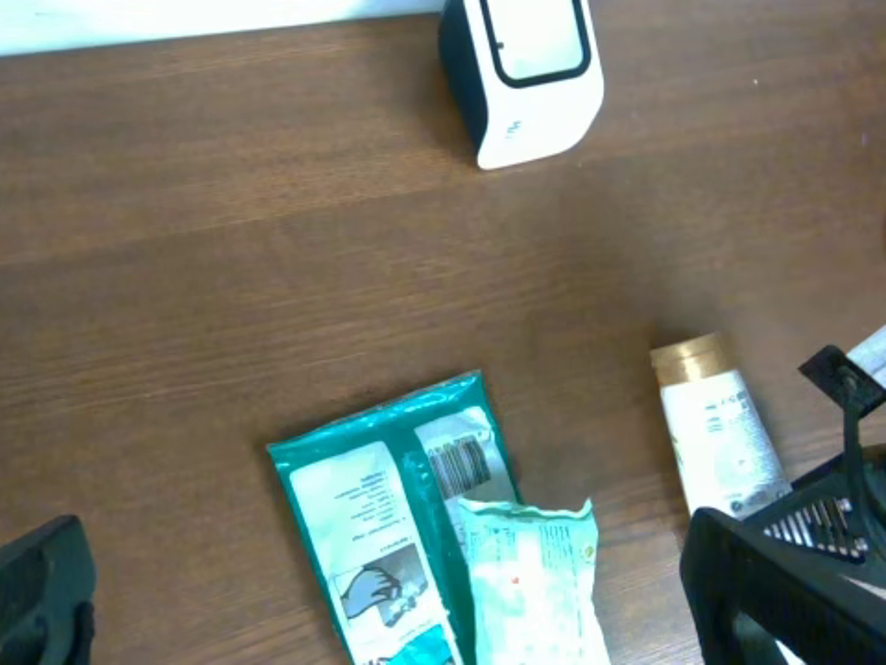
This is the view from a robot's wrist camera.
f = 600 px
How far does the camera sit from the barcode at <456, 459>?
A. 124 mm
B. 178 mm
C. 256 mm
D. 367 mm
D.
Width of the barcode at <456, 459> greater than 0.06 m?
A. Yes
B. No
B.
